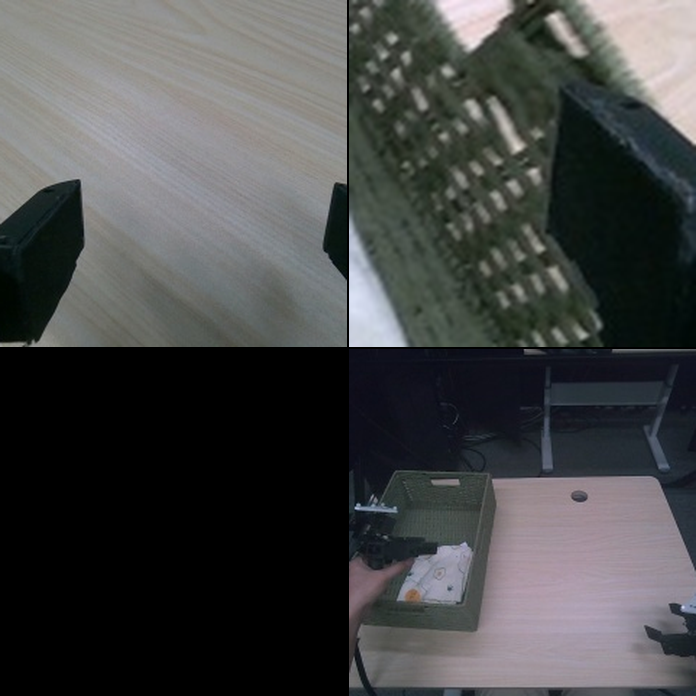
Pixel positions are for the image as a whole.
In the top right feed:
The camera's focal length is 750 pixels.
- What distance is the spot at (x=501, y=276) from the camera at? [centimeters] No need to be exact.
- About 25 centimeters from the camera.
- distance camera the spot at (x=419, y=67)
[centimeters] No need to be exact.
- Somewhere near 24 centimeters.
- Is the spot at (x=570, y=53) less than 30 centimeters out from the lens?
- yes
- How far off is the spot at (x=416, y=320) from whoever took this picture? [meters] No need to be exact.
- Its depth is about 0.26 meters.
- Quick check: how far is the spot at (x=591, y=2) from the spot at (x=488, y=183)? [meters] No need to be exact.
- Looks like 0.17 meters.
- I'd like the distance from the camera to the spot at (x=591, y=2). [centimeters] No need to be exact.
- The depth is 37 centimeters.
